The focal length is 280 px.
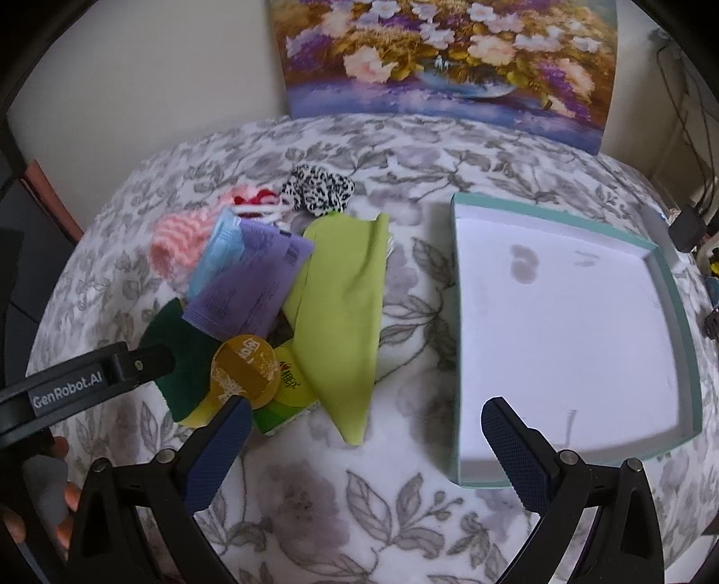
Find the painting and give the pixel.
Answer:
[450,59]

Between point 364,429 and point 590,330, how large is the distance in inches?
7.97

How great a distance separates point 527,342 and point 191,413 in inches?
9.75

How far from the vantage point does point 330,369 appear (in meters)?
0.160

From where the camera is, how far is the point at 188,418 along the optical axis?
0.155 m

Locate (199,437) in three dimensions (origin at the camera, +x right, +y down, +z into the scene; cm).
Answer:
(-5.3, 3.9, 7.2)

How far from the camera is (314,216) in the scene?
26.2cm

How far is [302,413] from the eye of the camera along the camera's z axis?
176mm

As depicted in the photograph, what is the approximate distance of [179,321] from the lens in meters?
0.183

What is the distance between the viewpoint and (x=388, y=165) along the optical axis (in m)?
0.291

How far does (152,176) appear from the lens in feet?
1.312

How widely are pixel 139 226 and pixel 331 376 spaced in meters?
0.411

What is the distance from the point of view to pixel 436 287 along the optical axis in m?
0.212

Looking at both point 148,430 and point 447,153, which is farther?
point 447,153

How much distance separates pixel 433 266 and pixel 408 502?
17.9 centimetres

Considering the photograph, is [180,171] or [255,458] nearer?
[255,458]

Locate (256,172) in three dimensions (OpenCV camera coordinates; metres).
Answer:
(-0.147, -0.197, 0.320)

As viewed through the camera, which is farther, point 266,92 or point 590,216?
point 266,92
